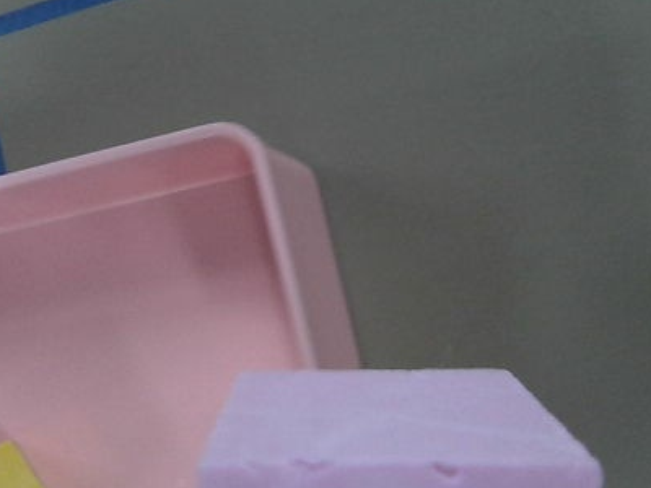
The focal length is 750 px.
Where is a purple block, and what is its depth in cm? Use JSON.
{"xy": [362, 474], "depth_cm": 9.8}
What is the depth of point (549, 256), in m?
0.32
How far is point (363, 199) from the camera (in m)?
0.33
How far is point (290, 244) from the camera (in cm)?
24.5
